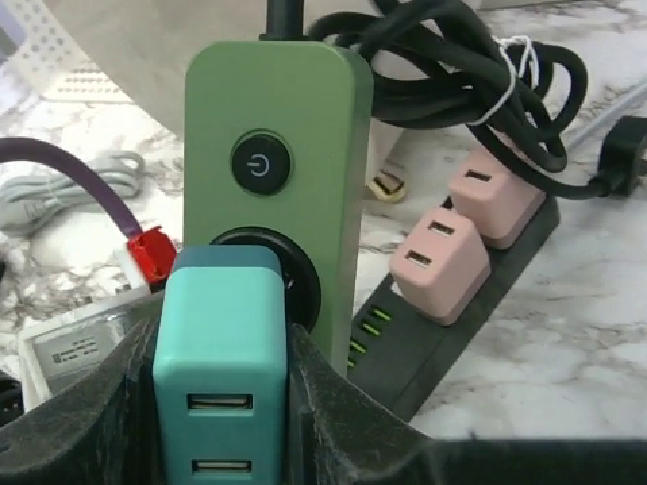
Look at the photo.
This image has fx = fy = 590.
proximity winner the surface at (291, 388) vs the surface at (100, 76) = the surface at (291, 388)
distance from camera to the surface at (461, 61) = 19.4 cm
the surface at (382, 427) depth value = 8.2 cm
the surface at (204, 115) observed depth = 13.9 cm
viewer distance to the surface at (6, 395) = 23.5 cm
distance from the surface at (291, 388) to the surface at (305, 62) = 7.3 cm
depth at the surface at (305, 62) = 13.5 cm
